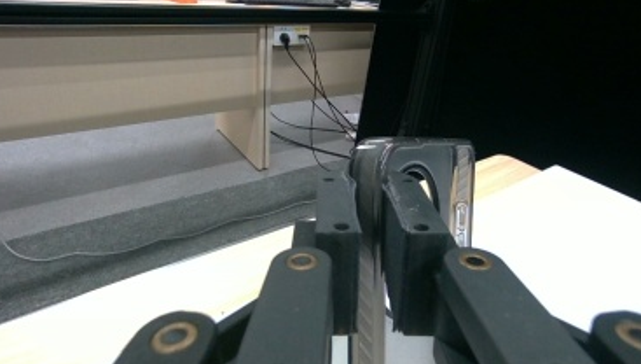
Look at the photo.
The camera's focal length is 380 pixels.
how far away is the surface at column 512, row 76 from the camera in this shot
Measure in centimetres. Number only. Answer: 120.9
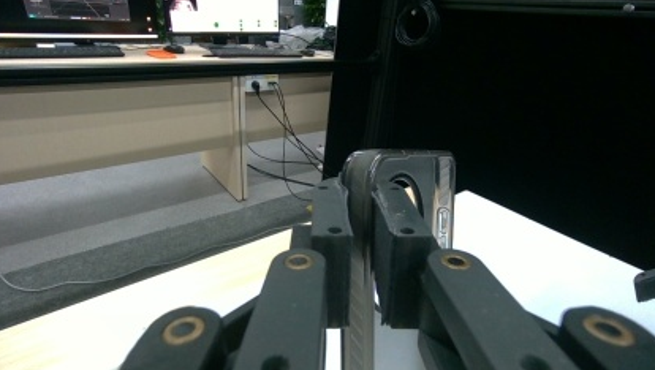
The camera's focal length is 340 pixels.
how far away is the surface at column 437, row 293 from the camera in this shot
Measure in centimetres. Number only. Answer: 6.7
